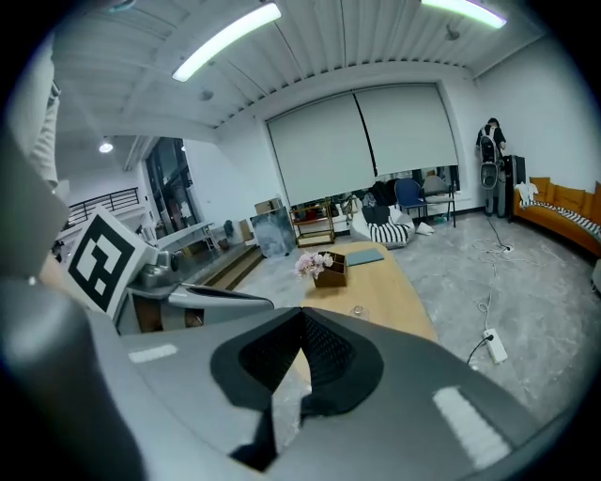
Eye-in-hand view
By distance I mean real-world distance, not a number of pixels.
The point at (247, 147) and the point at (284, 178) are 0.96 m apart.
The small jar at (357, 311) and the point at (370, 166) are 2.45 m apart.
The point at (324, 206) and the point at (350, 187) are 0.57 m apart.
